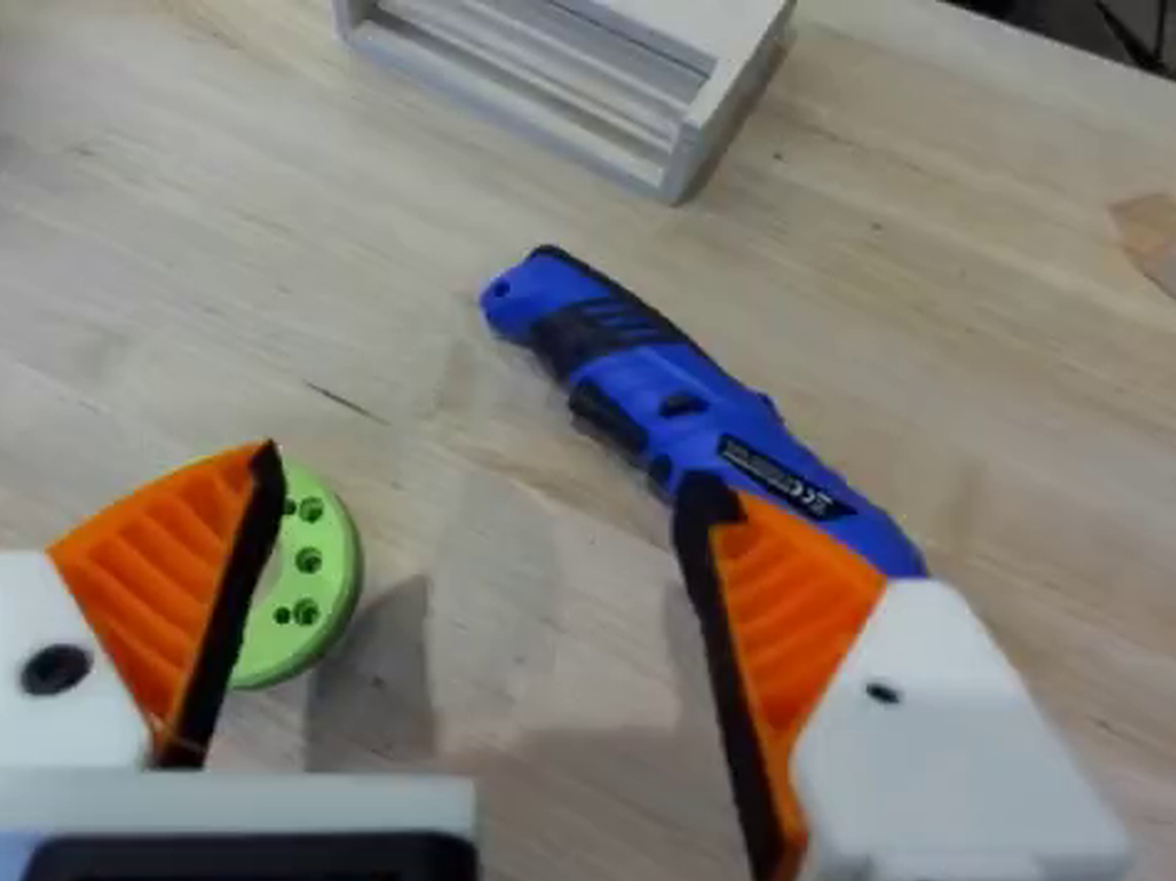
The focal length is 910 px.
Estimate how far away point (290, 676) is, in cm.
33.7
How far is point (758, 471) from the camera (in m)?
0.32
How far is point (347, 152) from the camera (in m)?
0.42
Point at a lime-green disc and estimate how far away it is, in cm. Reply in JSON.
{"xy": [310, 582], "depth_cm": 33.0}
